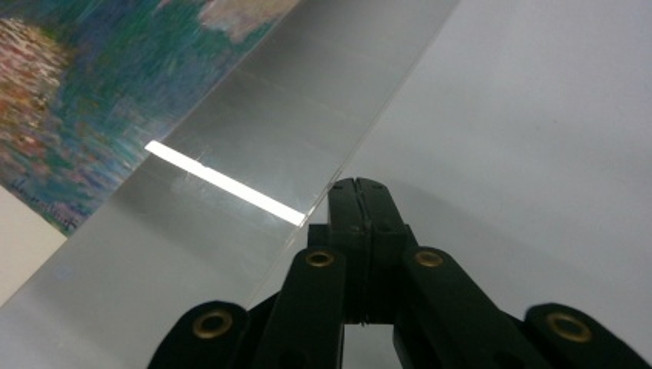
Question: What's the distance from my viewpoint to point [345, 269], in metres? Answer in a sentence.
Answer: The estimated depth of point [345, 269] from the camera is 0.068 metres.

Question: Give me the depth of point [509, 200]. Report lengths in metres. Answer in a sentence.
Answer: The range from the camera to point [509, 200] is 0.130 metres.

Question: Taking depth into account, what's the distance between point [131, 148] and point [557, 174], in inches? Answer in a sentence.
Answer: A straight line from point [131, 148] to point [557, 174] would be 7.1 inches long.

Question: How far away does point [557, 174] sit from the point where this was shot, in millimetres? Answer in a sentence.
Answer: The z-distance from the camera to point [557, 174] is 130 millimetres.

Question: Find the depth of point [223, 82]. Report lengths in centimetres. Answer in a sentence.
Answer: From where the picture was taken, point [223, 82] is about 15.6 centimetres away.

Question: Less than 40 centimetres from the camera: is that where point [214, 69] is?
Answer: yes

